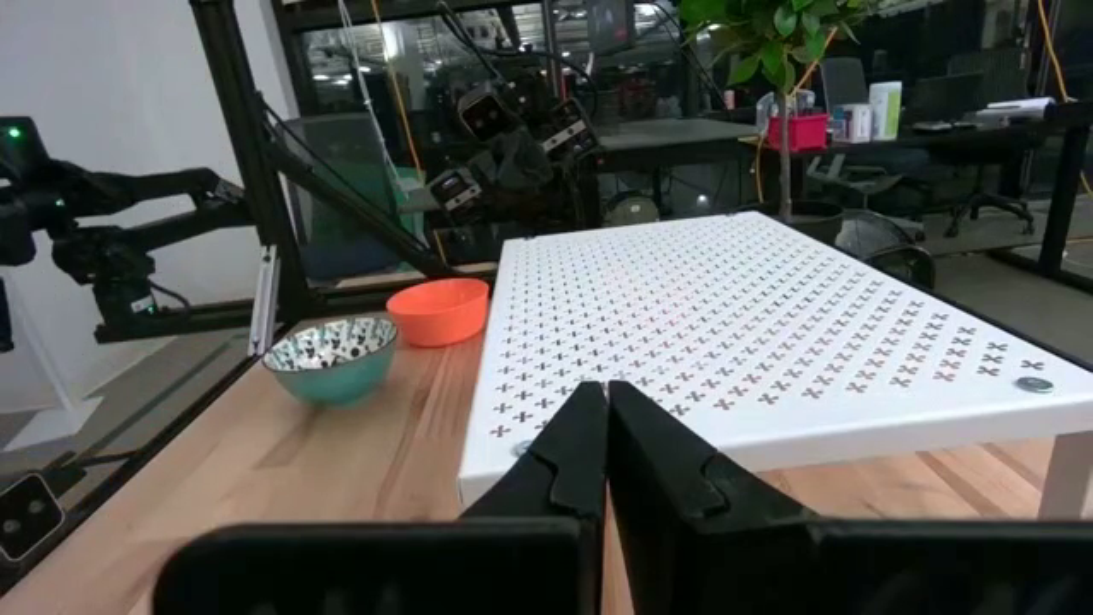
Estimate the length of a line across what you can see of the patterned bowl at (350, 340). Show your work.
Physical span ≈ 11.9 cm
Edge pixels: (263, 361), (390, 361)
Span in the image = 390 - 263 = 127 px
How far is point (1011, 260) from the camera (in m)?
2.864
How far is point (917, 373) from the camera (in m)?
0.202
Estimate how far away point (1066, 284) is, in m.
2.575
